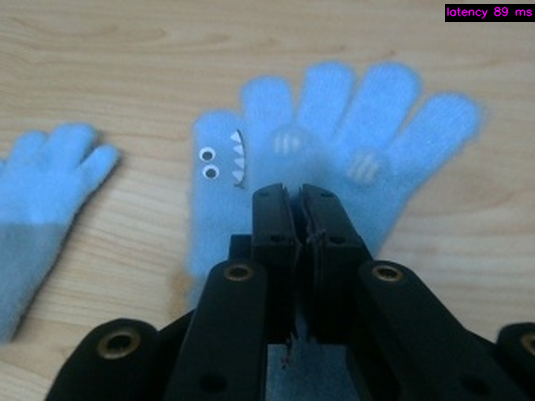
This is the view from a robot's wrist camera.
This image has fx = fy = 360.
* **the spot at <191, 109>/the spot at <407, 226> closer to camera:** the spot at <407, 226>
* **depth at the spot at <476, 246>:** 7.1 inches
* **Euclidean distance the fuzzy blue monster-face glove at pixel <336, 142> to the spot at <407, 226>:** 2.3 inches
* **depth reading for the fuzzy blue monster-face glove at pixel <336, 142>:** 7.9 inches
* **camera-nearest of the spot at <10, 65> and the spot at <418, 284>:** the spot at <418, 284>
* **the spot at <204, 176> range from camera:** 7.8 inches
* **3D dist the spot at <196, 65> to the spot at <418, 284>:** 8.9 inches
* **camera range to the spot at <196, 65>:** 9.9 inches
